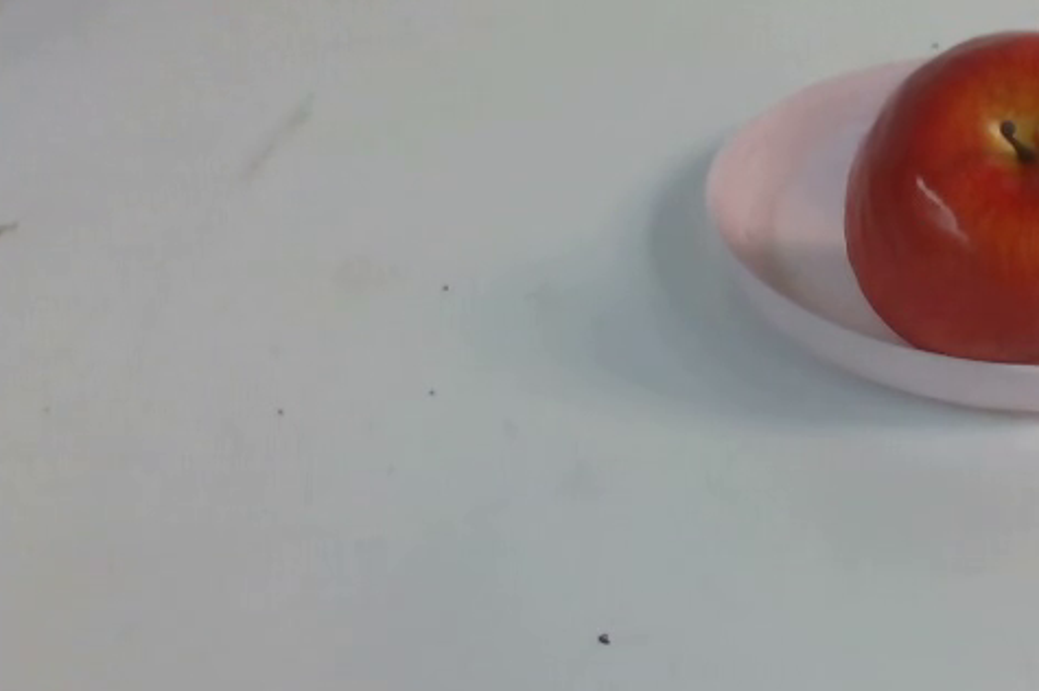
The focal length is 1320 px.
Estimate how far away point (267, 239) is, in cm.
44.0
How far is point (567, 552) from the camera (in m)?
0.318
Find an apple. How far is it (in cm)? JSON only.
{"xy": [1020, 176], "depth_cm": 30.3}
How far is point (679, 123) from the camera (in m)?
0.480
